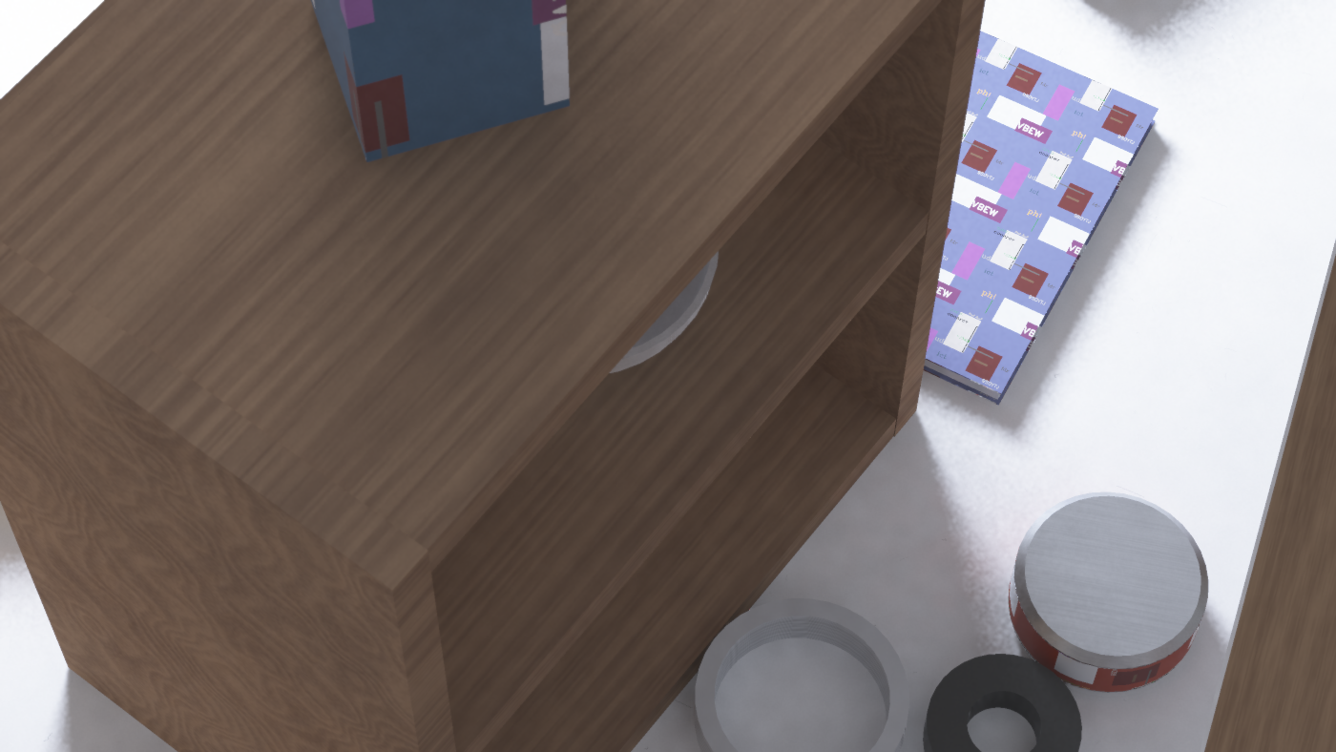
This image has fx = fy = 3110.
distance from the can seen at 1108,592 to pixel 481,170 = 43 cm.
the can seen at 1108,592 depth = 135 cm.
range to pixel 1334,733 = 217 cm.
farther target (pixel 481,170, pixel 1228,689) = Pixel 1228,689.
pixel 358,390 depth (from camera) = 101 cm.
